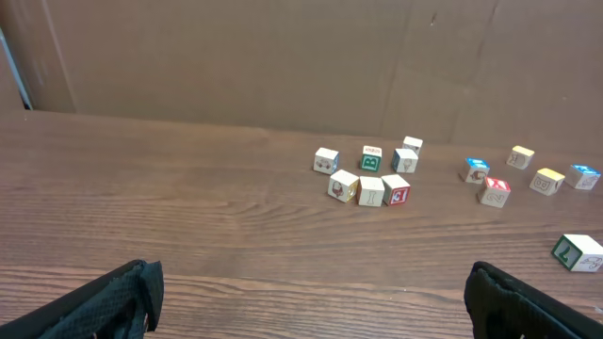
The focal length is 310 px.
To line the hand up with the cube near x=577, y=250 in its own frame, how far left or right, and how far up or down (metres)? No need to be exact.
It's 0.30 metres right and 0.16 metres down in the gripper's frame.
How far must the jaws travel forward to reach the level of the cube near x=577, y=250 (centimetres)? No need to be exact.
Something like 19 centimetres.
